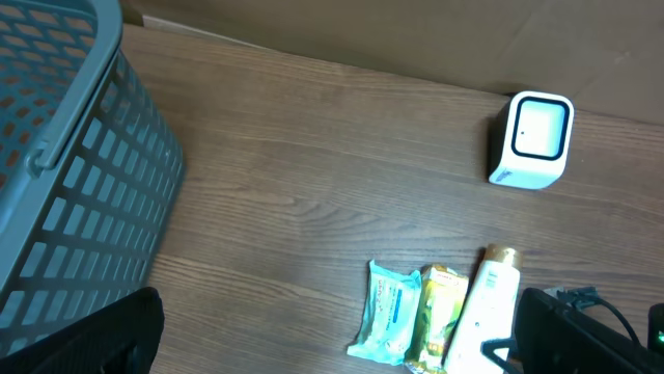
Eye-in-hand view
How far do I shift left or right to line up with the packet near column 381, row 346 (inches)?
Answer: Right 2.4 inches
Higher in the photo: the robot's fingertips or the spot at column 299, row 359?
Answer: The robot's fingertips
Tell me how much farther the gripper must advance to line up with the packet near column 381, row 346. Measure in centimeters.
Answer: 22.6 centimeters
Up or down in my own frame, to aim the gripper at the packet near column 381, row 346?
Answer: Down
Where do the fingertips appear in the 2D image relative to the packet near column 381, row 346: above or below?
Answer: Above
